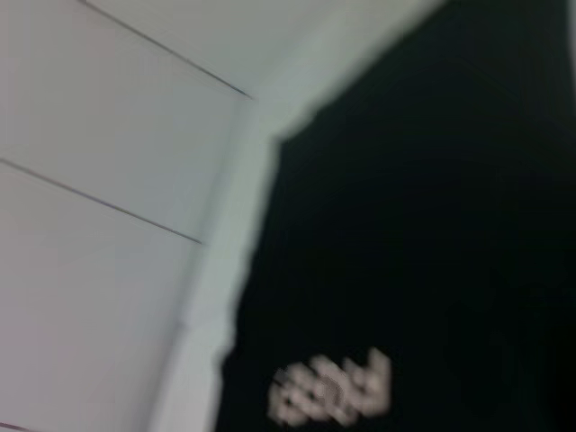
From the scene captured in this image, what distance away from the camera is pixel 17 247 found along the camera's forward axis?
90.5 centimetres

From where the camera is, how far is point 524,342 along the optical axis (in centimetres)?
34.3

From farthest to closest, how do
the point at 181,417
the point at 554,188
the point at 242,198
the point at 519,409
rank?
the point at 242,198 → the point at 181,417 → the point at 554,188 → the point at 519,409

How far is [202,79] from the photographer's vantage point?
120.3 cm

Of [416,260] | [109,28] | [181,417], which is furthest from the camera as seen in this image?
[109,28]

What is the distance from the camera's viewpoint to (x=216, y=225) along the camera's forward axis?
1039mm

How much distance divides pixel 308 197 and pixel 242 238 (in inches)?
7.72

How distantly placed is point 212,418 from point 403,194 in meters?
0.375

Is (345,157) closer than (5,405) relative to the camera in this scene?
Yes

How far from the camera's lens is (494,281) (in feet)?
1.267

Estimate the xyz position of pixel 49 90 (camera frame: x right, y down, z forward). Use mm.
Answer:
(-445, -233, 1005)

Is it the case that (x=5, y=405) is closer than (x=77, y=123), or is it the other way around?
(x=5, y=405)

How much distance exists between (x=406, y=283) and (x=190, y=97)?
0.833m

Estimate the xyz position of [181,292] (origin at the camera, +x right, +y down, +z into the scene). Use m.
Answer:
(-0.213, 0.141, 1.041)

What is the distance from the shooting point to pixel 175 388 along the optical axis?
852 mm

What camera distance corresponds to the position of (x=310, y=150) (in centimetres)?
78.7

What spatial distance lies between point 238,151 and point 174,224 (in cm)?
20.3

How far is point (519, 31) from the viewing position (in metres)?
0.495

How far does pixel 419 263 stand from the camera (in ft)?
1.532

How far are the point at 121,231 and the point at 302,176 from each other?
1.366 feet

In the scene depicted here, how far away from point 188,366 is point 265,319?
0.236 meters

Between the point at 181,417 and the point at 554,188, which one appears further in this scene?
the point at 181,417

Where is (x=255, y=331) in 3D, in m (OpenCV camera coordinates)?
(-0.048, 0.142, 0.683)
